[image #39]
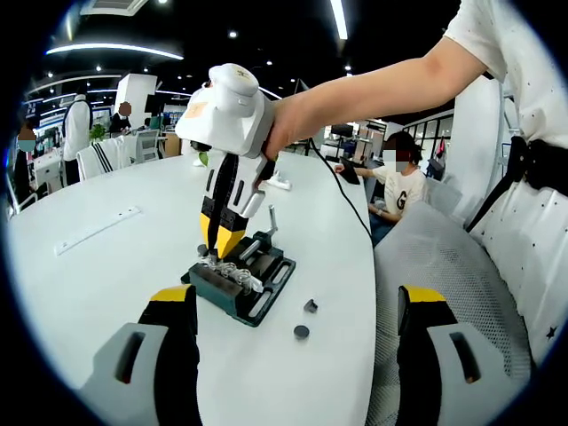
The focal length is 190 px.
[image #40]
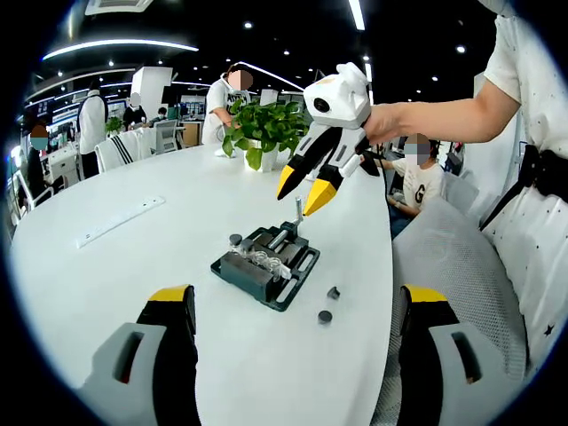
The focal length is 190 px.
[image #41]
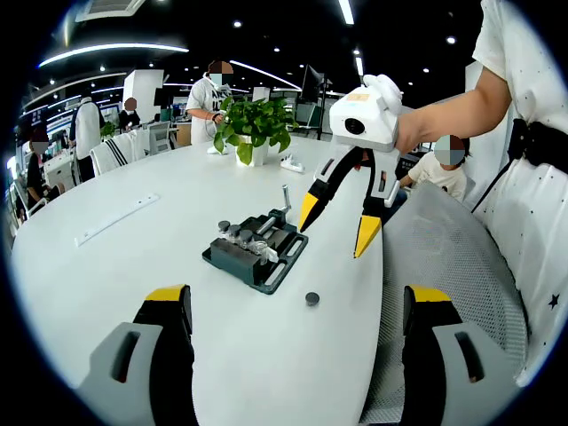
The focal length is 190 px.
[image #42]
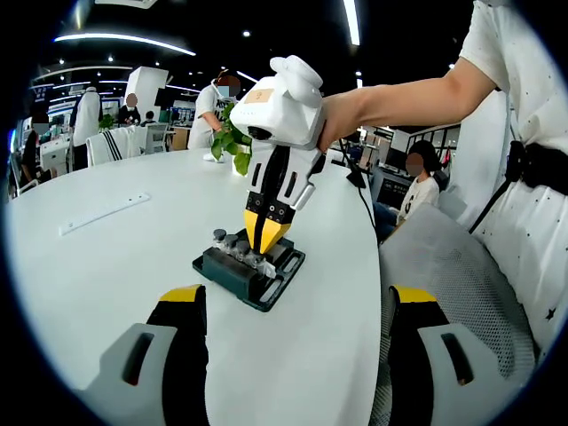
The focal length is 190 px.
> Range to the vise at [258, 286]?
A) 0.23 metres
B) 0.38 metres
A) 0.23 metres
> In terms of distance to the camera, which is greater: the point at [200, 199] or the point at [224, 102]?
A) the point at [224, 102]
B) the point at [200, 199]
A) the point at [224, 102]
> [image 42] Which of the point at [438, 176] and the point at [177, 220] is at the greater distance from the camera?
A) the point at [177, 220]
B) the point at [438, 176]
B) the point at [438, 176]
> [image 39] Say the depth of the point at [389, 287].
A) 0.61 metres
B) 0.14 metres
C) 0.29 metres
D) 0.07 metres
C) 0.29 metres
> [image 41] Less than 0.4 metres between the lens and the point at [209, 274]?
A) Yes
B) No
A) Yes
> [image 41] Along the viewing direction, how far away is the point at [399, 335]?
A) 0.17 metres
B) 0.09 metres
A) 0.17 metres
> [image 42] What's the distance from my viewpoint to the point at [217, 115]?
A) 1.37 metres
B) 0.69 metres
A) 1.37 metres
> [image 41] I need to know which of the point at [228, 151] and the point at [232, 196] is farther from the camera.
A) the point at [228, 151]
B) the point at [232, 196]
A) the point at [228, 151]
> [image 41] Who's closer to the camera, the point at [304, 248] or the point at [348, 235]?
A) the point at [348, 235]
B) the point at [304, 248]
B) the point at [304, 248]
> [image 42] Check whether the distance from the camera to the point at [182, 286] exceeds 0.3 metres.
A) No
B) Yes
A) No
